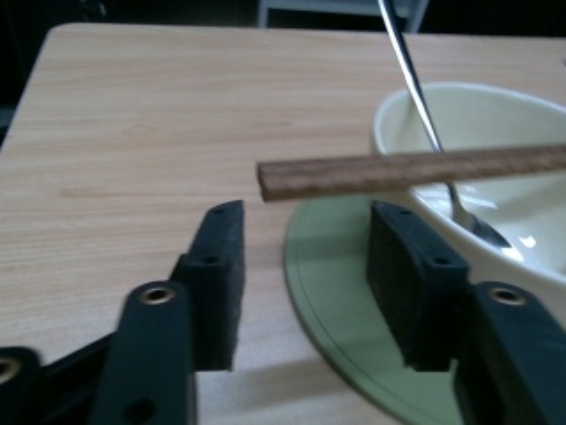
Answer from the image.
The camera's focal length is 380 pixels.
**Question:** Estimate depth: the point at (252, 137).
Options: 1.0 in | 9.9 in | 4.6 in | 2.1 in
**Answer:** 9.9 in

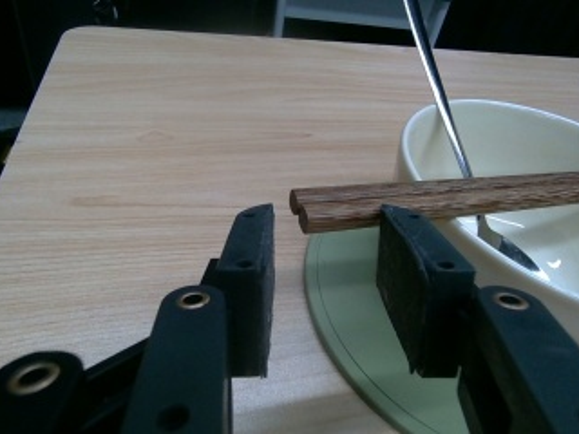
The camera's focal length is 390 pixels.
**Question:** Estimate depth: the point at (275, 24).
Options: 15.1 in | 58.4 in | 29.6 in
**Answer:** 58.4 in

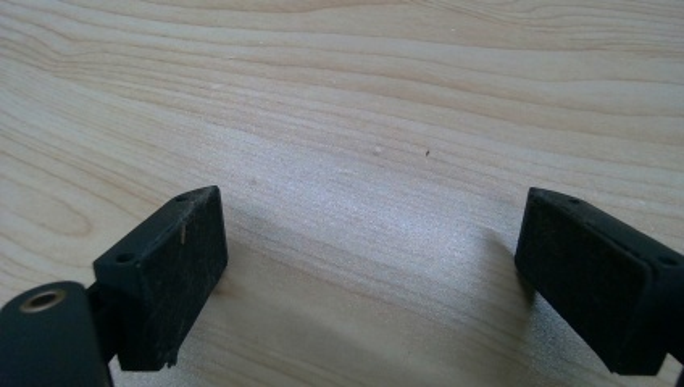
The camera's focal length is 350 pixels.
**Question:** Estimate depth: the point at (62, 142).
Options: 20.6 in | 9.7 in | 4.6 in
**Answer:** 4.6 in

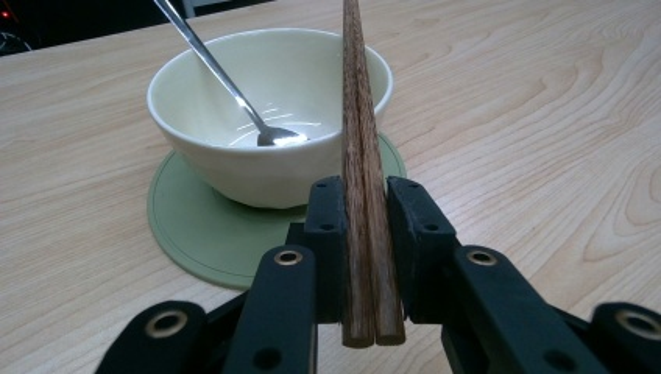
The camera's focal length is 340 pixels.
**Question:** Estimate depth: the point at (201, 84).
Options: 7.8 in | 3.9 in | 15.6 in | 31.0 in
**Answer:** 7.8 in

